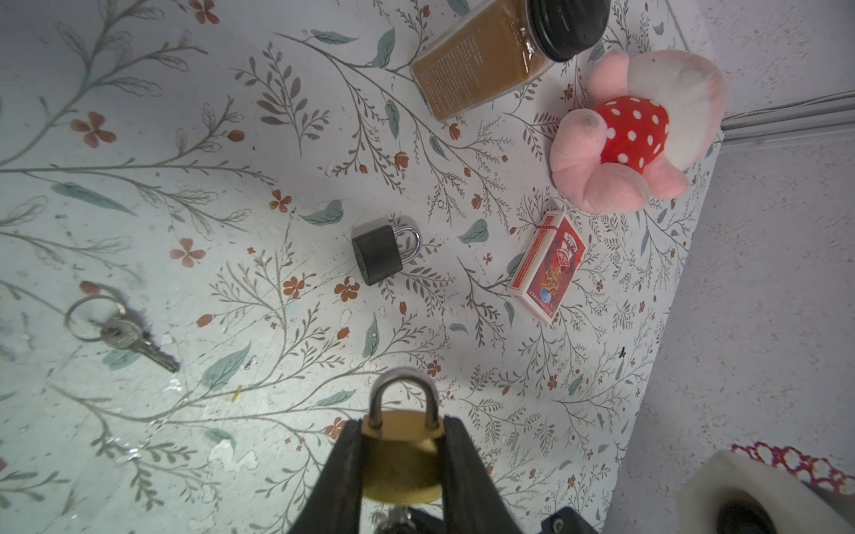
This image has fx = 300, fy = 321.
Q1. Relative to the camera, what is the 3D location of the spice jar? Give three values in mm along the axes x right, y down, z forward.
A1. 53, -102, 144

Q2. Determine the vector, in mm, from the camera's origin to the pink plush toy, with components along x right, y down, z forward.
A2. 189, -93, 249

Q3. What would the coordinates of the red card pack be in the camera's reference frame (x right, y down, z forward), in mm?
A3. 141, -2, 285

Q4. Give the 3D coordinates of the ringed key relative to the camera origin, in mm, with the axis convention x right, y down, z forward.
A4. -140, 33, 150

